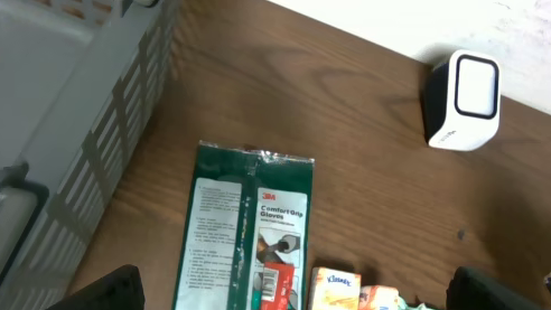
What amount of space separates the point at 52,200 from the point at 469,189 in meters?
0.52

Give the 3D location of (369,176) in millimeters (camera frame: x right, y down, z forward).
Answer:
(125, 28, 480)

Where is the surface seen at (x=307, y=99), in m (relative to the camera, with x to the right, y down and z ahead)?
(0.044, -0.077, 0.500)

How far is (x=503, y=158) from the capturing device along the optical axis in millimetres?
553

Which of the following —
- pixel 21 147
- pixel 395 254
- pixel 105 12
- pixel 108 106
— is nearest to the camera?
pixel 108 106

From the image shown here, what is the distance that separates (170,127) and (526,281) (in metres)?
0.52

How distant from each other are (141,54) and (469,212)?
46.9 cm

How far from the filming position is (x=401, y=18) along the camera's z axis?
0.52 metres

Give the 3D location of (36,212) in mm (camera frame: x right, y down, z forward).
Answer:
(-109, 26, 170)

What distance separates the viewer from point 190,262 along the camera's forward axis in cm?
37.8

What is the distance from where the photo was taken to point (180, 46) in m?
0.48

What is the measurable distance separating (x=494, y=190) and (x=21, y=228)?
570 mm

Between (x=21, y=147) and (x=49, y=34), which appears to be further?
(x=49, y=34)

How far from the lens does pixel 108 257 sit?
0.37 meters

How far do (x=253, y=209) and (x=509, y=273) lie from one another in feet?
1.20

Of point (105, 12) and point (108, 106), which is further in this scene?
point (105, 12)

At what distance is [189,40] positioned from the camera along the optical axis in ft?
1.60

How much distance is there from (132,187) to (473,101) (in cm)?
44.6

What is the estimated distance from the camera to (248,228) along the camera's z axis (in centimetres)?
40.3

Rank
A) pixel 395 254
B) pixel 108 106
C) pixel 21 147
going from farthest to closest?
pixel 395 254 > pixel 21 147 > pixel 108 106

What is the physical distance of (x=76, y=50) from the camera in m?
0.42

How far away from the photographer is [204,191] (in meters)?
0.41
